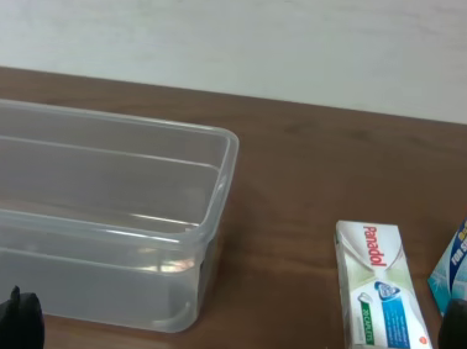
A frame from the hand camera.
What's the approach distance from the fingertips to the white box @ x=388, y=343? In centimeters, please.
Looks like 11.7cm.
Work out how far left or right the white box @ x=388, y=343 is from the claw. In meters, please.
Around 0.093m to the right.
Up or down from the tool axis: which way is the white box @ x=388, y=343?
It's down.
